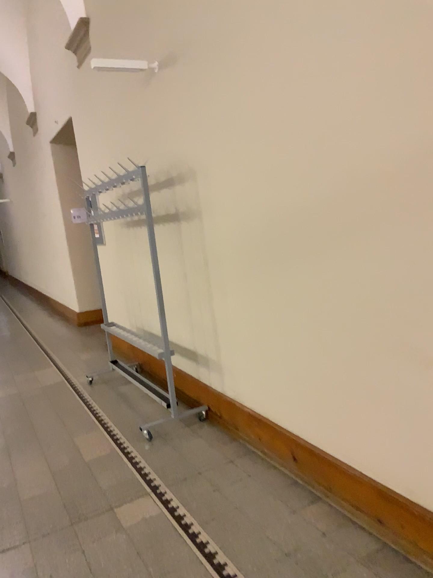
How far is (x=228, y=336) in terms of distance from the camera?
9.80 feet

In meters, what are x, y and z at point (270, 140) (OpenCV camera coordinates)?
(0.26, -0.66, 2.23)

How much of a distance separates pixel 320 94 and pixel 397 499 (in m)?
1.61

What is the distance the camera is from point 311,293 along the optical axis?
7.11ft

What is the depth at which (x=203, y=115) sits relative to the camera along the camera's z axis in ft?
9.06

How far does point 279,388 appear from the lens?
254 centimetres

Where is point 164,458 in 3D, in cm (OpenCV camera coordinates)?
(-30, 103, 283)

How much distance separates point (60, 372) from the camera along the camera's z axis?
15.5 feet

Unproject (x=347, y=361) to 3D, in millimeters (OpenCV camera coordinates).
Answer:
(558, 332, 2031)

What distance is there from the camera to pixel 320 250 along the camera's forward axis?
2.06 m

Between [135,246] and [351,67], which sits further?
[135,246]

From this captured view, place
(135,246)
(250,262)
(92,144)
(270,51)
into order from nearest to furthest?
1. (270,51)
2. (250,262)
3. (135,246)
4. (92,144)

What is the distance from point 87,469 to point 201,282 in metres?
1.33

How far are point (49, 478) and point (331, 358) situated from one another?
5.85ft

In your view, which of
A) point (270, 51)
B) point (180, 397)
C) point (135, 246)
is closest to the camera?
point (270, 51)

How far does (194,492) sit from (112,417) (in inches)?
49.0

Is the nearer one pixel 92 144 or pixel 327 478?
pixel 327 478

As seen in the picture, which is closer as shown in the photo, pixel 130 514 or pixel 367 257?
pixel 367 257

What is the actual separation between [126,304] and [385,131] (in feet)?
11.6

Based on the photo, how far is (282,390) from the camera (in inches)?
99.5

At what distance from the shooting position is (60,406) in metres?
3.87

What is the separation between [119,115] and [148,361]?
7.09 feet

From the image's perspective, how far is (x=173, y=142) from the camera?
10.4ft
